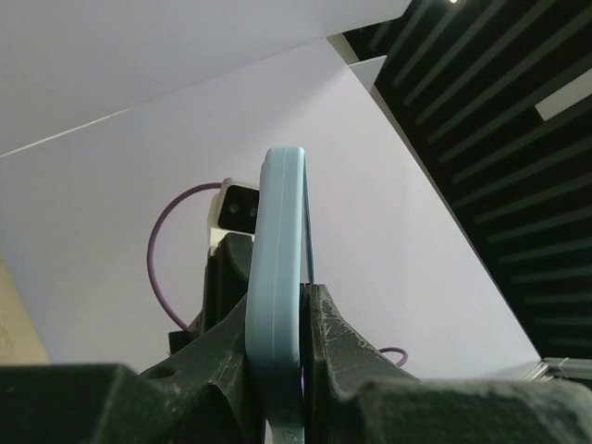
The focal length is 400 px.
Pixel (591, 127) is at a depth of 185 centimeters.
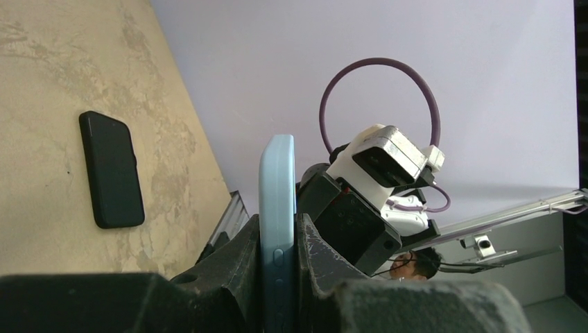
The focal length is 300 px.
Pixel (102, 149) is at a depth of 37 centimeters.
